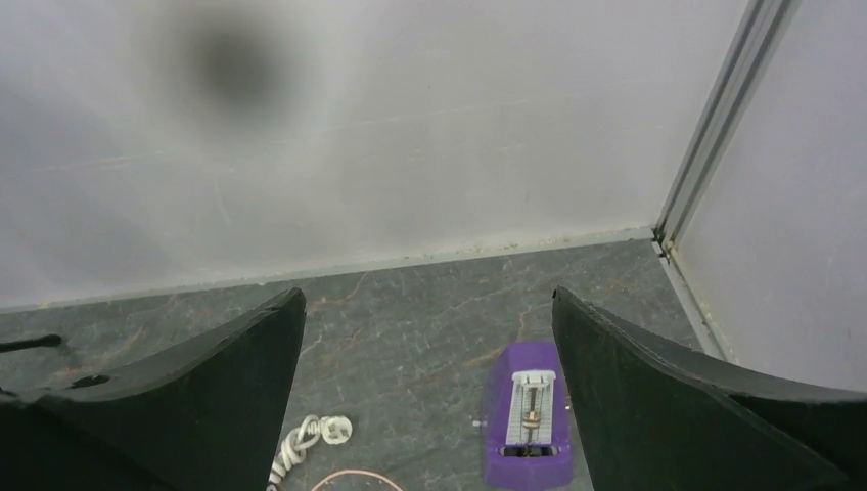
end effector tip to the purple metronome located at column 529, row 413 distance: 10.6 in
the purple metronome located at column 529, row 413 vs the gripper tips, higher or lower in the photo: lower
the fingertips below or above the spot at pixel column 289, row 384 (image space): above
